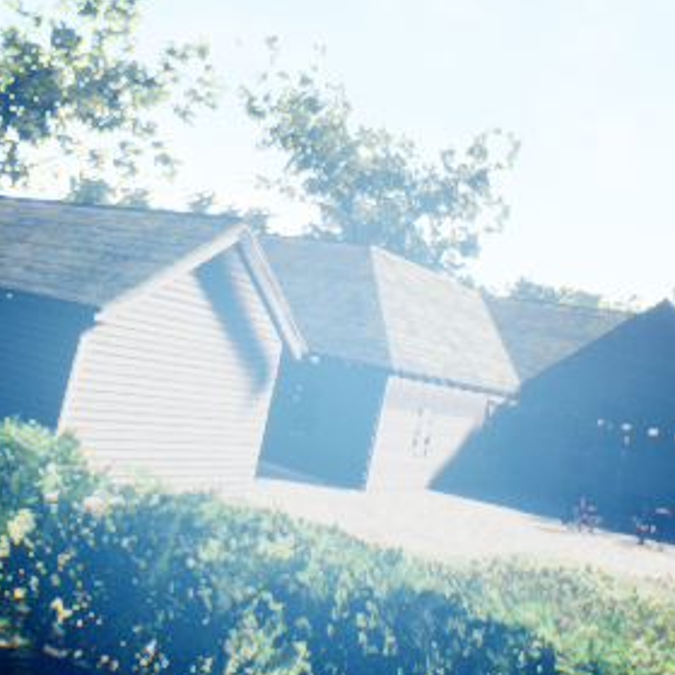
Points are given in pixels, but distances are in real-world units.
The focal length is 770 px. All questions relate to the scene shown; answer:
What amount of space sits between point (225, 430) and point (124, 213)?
530cm

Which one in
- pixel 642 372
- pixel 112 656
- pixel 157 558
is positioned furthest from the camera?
pixel 642 372

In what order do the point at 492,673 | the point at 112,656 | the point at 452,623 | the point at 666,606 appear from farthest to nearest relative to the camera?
the point at 666,606, the point at 112,656, the point at 452,623, the point at 492,673

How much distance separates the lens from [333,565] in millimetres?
6388

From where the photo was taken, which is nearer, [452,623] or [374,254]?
[452,623]

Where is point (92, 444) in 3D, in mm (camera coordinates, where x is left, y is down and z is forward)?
(4235, 1811, 14287)

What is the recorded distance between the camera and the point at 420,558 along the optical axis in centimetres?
1525

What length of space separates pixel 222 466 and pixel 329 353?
662 cm

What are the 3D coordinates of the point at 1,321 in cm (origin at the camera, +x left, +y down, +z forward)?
(623, -38, 1514)

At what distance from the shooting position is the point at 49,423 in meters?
13.9

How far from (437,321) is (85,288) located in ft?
53.2

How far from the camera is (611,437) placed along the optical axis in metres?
27.7

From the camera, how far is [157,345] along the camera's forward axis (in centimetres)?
1506

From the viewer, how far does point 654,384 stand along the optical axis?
2705 cm

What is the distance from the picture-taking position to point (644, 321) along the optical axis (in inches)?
1082

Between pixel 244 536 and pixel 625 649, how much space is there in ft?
10.6

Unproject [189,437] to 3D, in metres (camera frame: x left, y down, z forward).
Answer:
(2.90, 1.93, 16.12)

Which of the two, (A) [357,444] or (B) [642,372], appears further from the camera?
(B) [642,372]

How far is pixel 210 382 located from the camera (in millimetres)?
16336

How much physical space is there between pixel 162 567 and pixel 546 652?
137 inches

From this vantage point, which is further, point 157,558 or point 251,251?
point 251,251

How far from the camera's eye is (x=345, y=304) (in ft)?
82.8

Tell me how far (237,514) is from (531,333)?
26.8 metres
